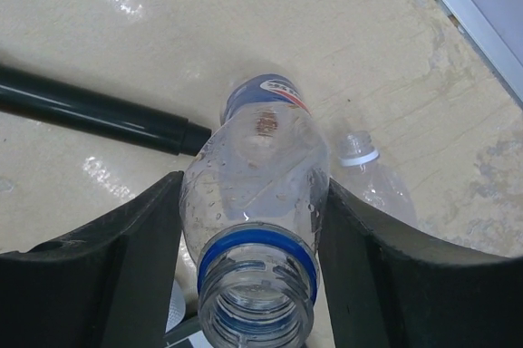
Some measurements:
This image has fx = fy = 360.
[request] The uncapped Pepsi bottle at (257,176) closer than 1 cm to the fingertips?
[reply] no
